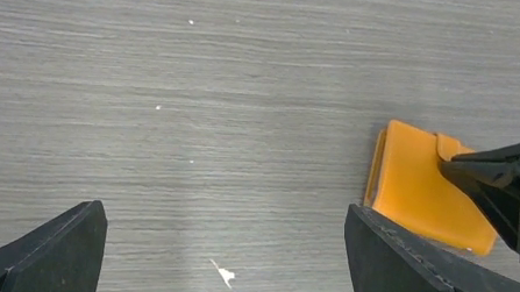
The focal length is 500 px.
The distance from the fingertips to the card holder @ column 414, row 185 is 260 mm.
